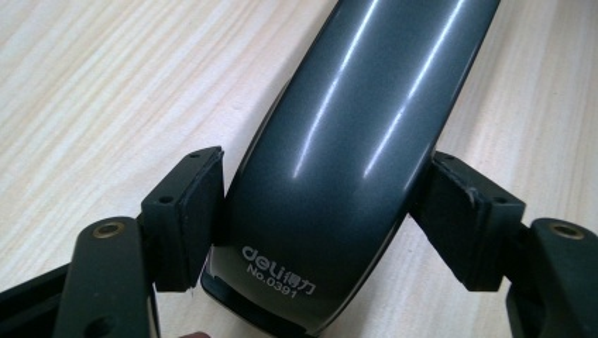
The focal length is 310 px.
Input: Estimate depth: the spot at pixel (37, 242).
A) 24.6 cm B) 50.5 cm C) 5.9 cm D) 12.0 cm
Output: D
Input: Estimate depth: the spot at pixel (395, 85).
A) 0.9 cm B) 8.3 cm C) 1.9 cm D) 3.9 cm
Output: B
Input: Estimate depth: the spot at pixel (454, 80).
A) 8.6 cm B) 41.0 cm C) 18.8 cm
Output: A
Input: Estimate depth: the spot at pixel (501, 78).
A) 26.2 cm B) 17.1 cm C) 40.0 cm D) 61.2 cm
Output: B
